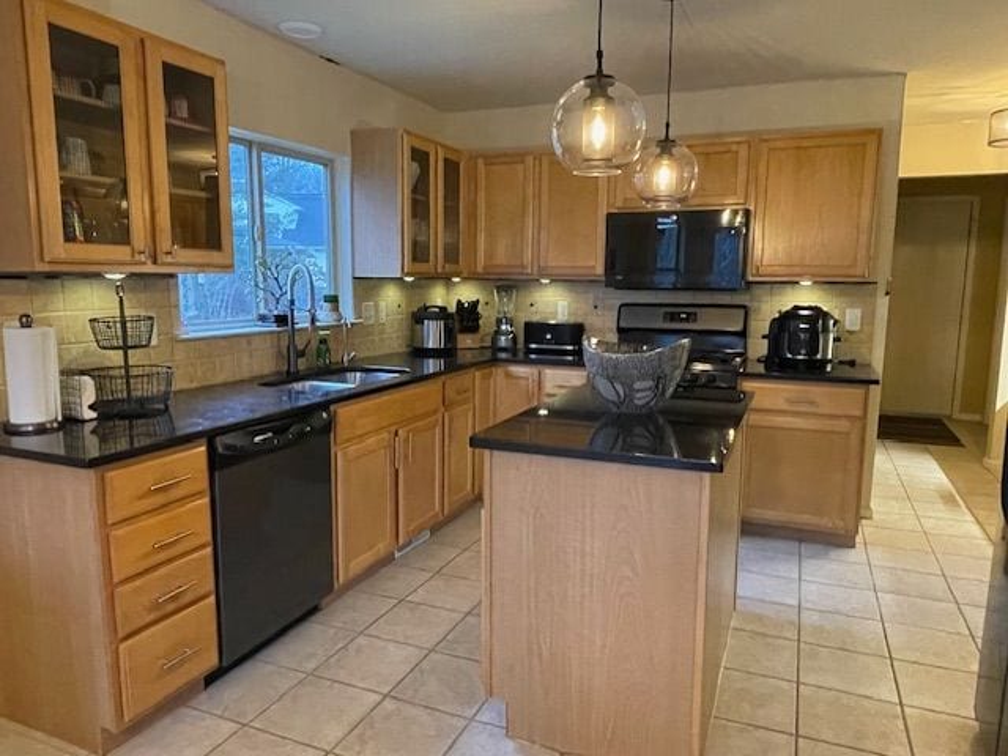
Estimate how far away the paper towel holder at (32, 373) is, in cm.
211.2
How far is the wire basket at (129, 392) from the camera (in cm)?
240.6
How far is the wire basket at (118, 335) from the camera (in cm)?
241.6
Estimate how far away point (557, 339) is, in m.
4.484
